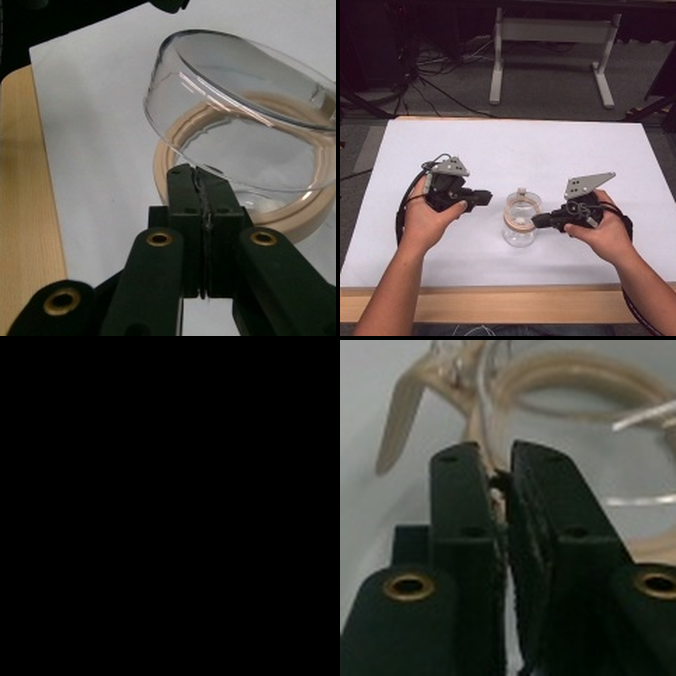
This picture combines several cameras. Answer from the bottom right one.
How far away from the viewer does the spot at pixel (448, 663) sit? around 63 millimeters
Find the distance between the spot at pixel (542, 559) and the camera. around 89 millimeters
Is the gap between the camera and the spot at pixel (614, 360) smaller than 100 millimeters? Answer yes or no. no
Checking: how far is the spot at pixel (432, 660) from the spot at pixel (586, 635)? around 29 millimeters
